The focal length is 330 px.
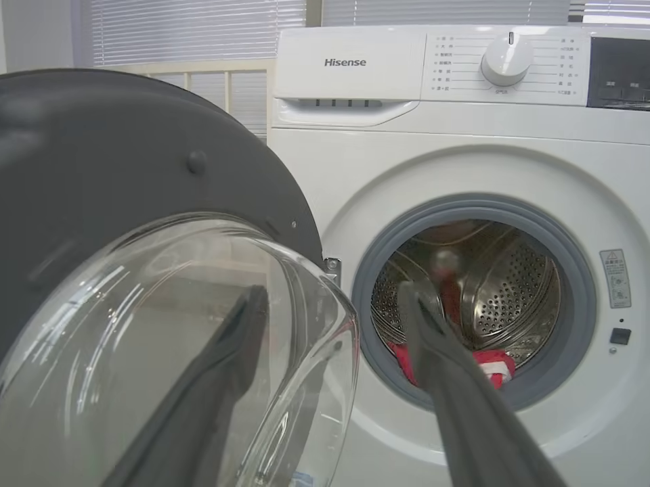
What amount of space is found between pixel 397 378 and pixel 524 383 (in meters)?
0.180

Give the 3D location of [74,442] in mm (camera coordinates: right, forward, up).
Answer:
(-123, 158, -98)

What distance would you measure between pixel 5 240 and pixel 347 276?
0.375 meters

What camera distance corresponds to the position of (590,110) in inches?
13.93

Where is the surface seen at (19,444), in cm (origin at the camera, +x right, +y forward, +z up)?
(-13.5, 14.2, -8.9)

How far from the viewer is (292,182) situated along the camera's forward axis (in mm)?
336

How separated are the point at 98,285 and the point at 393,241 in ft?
1.133

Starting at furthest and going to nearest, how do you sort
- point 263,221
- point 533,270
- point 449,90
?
1. point 533,270
2. point 449,90
3. point 263,221

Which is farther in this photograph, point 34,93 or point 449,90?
point 449,90

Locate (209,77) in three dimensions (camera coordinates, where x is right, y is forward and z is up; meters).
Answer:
(-0.452, 1.341, 0.653)

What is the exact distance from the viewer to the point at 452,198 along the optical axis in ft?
1.381

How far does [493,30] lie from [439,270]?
517 millimetres

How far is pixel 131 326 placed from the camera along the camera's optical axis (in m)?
0.186

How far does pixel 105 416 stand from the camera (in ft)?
0.560

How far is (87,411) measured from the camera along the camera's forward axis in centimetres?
16.4

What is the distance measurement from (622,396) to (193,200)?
0.556 metres

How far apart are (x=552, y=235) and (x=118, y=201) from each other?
44.6 centimetres

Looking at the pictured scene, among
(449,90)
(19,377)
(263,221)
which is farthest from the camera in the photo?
(449,90)

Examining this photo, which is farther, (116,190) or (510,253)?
(510,253)

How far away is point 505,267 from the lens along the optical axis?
727 millimetres

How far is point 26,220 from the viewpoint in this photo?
0.480ft

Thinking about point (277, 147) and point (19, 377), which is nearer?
point (19, 377)

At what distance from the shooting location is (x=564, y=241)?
1.280ft
